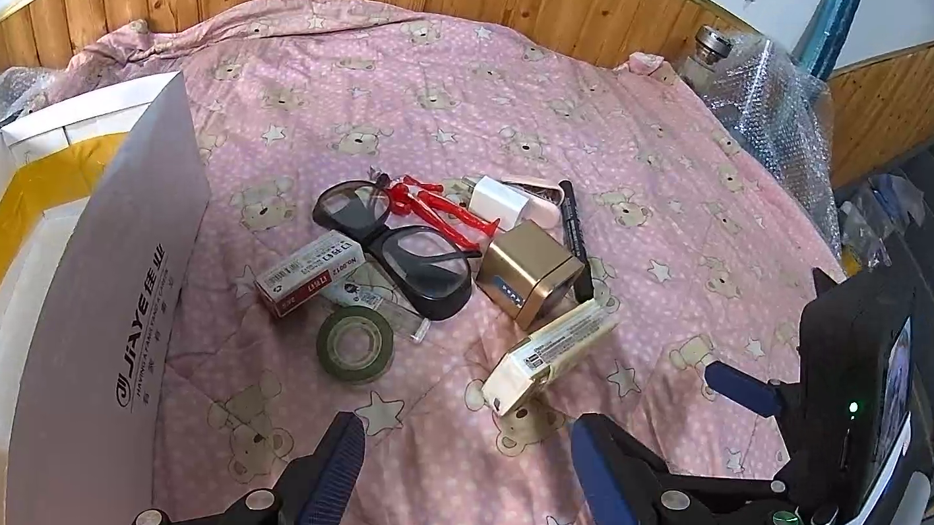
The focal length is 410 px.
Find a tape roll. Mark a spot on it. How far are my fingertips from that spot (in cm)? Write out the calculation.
Where the fingertips would meet: pixel (466, 419), depth: about 13.1 cm
Tape roll: pixel (355, 338), depth: about 23.6 cm
Ahead = object depth - fingertip depth = 23.6 - 13.1 = 10.5 cm
Right of the fingertips: about -6.7 cm
Down from the fingertips: about -2.0 cm
Distance = sqrt(ahead^2 + right^2 + down^2) = sqrt(10.5^2 + (-6.7)^2 + (-2.0)^2) = 12.6 cm
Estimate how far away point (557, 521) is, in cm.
19.4
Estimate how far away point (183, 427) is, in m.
0.20
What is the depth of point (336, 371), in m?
0.23
